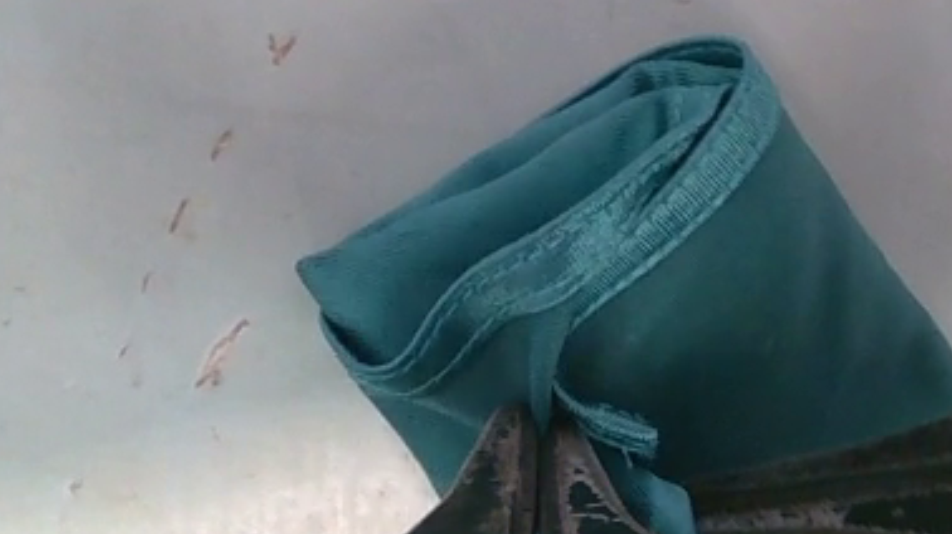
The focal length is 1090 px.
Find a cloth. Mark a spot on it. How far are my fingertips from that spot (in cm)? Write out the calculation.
Where the fingertips would meet: at (543, 448), depth ≈ 14.9 cm
Cloth: at (633, 278), depth ≈ 14.7 cm
Forward = object depth - fingertip depth = 14.7 - 14.9 = -0.2 cm
Right of the fingertips ≈ 1.2 cm
Down from the fingertips ≈ -2.3 cm
Total distance = sqrt(forward^2 + right^2 + down^2) = sqrt((-0.2)^2 + 1.2^2 + (-2.3)^2) = 2.6 cm
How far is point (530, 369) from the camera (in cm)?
14.5
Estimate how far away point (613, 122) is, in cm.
15.3
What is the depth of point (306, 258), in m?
0.153
